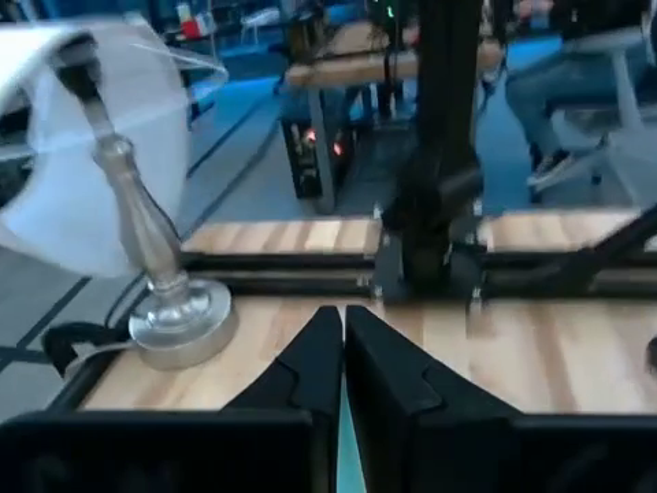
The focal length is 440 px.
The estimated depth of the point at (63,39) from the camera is 32.9 centimetres.
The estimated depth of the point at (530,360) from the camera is 43.2 centimetres.
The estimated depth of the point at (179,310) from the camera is 50.6 centimetres.
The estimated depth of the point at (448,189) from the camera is 43.7 centimetres.
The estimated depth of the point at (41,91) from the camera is 35.8 centimetres.
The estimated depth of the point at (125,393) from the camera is 47.0 centimetres.
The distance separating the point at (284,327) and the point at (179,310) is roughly 12.3 centimetres.
